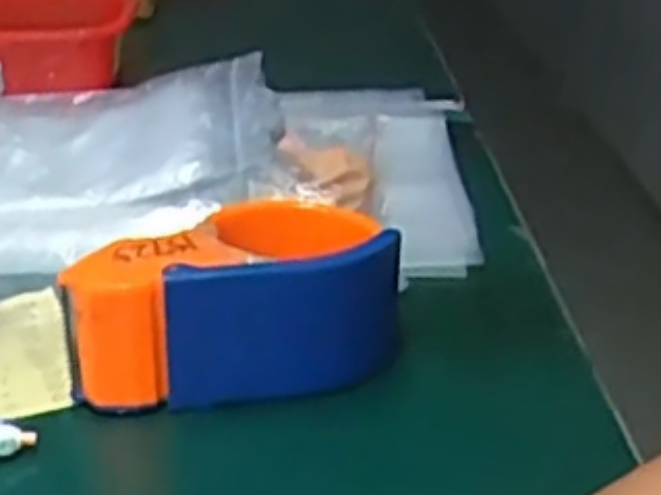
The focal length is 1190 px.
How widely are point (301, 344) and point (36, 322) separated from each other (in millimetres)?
139

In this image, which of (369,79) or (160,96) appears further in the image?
(369,79)

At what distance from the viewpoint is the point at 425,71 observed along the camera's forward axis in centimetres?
96.2

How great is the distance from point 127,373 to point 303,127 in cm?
28.8

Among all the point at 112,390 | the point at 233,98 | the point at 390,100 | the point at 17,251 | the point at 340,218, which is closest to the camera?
the point at 112,390

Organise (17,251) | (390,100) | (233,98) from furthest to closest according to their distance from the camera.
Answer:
(390,100), (233,98), (17,251)

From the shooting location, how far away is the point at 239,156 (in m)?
0.60

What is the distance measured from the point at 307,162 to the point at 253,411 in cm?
19.6

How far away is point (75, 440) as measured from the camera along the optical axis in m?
0.46

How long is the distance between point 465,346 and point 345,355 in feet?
0.27

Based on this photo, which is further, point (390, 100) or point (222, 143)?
point (390, 100)

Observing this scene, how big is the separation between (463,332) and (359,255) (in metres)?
0.10

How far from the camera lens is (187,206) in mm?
598

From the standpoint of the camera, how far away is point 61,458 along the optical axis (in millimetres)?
452

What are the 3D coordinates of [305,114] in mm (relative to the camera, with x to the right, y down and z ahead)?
(-16, -83, 754)

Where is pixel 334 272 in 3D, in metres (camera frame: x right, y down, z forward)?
(0.002, 0.010, 0.475)

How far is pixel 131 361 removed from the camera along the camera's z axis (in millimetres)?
464

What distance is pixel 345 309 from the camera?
484 millimetres

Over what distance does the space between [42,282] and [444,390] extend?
200 millimetres

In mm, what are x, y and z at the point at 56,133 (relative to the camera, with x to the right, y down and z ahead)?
(-151, -63, 653)

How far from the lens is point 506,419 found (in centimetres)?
51.7

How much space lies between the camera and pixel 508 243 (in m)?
0.63

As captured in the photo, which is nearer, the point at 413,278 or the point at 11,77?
the point at 413,278
